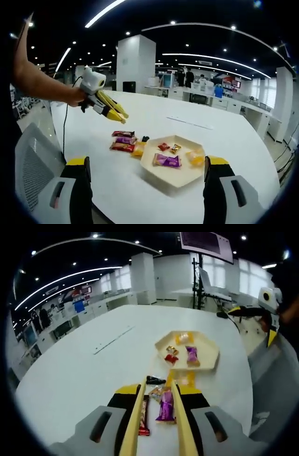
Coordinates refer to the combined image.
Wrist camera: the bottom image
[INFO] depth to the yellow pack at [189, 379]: 22.0 cm.
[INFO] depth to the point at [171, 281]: 395.0 cm.
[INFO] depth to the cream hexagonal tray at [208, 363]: 27.2 cm.
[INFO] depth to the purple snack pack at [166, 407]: 16.5 cm.
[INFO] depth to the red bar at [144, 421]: 15.0 cm.
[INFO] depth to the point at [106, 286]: 501.3 cm.
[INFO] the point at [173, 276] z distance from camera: 375.5 cm.
